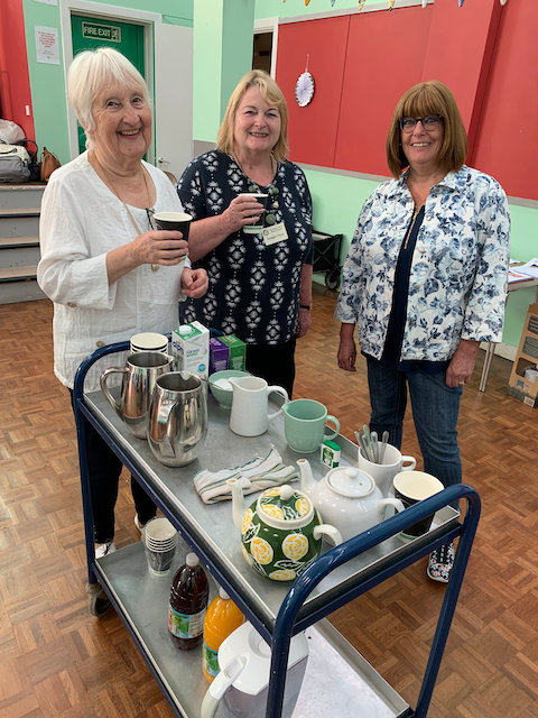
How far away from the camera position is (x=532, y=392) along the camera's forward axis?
3.36 metres

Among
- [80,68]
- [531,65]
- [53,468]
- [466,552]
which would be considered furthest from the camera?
[531,65]

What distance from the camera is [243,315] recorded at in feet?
6.03

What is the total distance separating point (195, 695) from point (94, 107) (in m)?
1.45

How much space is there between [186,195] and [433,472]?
1.24m

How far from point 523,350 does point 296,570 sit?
10.0 feet

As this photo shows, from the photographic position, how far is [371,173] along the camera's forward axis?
4.88 meters

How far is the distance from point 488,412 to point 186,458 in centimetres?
256

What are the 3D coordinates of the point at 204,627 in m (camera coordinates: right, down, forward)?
(-0.15, 0.63, 1.25)

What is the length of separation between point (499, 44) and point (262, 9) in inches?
123

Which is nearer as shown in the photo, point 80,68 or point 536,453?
point 80,68

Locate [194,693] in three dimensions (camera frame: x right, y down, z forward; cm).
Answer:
(-18, 80, 127)

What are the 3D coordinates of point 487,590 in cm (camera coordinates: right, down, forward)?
(78, 83, 191)

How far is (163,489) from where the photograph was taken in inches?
43.4

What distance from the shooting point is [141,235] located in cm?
135

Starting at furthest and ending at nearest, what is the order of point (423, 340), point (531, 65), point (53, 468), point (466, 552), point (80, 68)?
point (531, 65) → point (53, 468) → point (423, 340) → point (80, 68) → point (466, 552)

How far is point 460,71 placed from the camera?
385cm

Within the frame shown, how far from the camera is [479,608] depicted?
6.00ft

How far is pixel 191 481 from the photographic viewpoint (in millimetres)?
1120

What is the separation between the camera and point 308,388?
11.1 feet

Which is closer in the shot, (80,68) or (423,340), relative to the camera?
(80,68)

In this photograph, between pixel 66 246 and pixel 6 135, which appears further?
pixel 6 135

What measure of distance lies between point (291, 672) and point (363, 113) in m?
4.78
